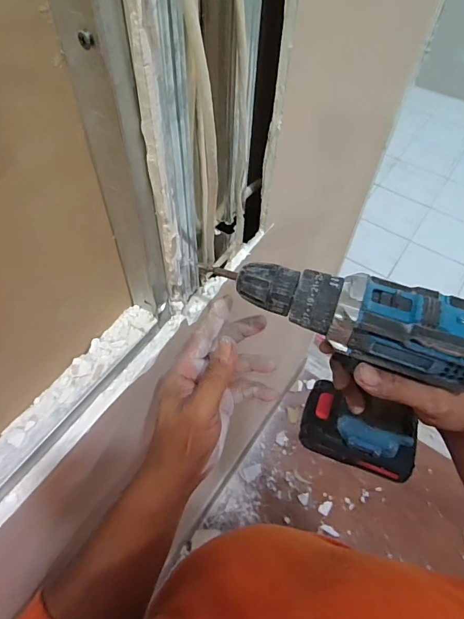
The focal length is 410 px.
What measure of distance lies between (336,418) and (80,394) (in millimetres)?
243

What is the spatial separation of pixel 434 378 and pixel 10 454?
315 mm

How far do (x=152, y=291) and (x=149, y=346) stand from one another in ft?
0.213

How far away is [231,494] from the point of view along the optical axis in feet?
4.766

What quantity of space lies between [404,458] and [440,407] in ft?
0.365

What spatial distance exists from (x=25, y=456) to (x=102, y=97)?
0.833 ft

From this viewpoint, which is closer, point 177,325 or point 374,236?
point 177,325

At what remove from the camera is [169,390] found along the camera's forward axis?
0.355m

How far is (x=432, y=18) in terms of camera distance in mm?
614

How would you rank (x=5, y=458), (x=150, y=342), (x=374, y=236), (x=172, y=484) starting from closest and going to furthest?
1. (x=5, y=458)
2. (x=172, y=484)
3. (x=150, y=342)
4. (x=374, y=236)

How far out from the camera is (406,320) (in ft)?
0.963

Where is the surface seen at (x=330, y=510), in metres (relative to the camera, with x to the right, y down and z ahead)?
(0.329, 0.670, 1.453)

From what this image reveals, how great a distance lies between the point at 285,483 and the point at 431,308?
4.381 ft

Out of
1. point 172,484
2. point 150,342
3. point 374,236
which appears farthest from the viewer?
point 374,236

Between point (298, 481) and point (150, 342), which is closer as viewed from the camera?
point (150, 342)

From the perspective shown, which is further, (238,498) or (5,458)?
(238,498)

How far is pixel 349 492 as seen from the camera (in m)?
1.479

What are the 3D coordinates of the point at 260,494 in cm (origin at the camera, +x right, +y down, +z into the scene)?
(9.6, 63.0, 146.8)

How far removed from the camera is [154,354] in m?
0.376

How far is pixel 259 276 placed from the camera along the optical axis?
12.77 inches

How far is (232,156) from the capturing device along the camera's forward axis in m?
0.335

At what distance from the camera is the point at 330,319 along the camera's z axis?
1.012 feet

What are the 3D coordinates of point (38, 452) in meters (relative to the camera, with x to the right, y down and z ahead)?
(-0.145, 0.106, 0.312)
